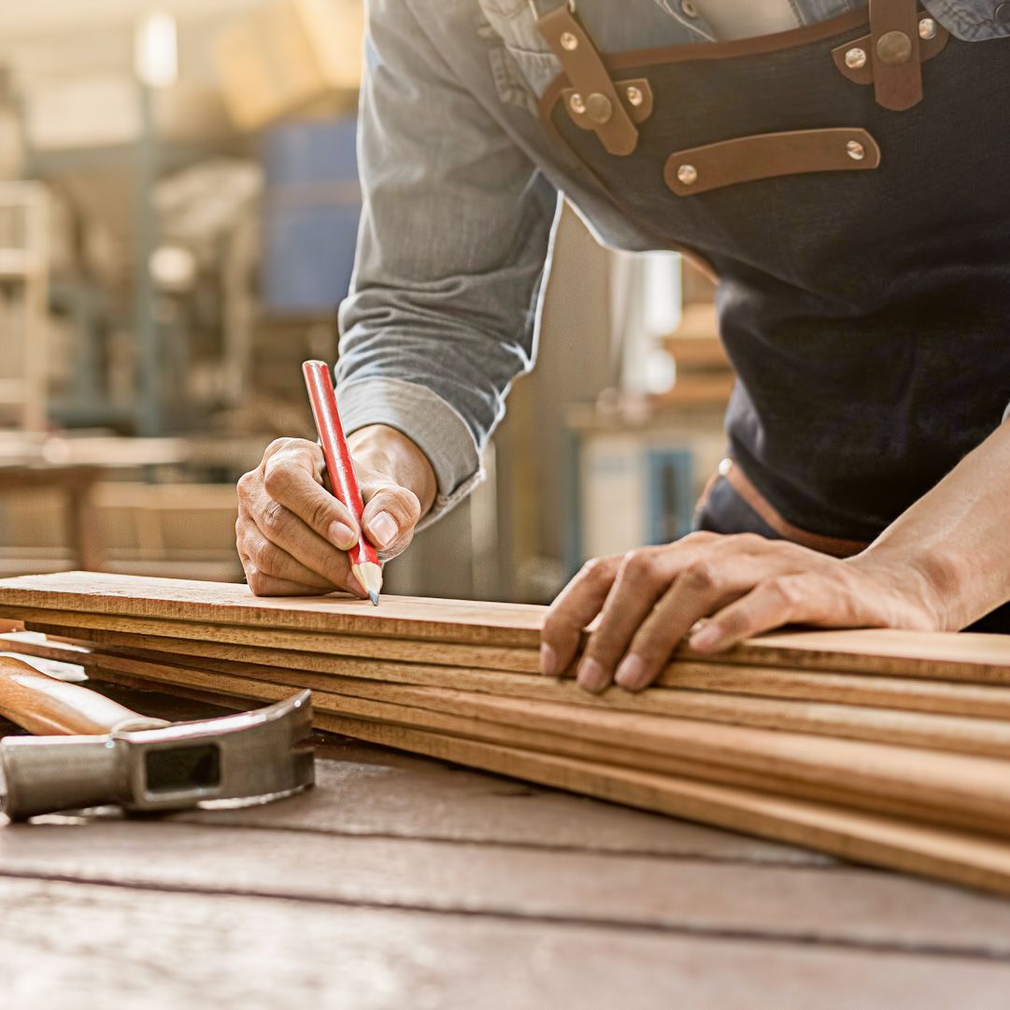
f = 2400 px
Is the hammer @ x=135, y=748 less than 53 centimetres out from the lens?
No
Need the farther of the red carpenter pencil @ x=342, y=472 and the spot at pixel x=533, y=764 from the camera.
The red carpenter pencil @ x=342, y=472, it's more distant.
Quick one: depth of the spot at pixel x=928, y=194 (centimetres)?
The depth is 155.8 centimetres.
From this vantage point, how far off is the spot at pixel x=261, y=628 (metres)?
Its depth is about 1.345 metres.
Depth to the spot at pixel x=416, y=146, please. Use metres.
Roughly 1.729 metres.
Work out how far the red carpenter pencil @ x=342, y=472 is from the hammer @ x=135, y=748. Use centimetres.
Just about 34.2 centimetres.
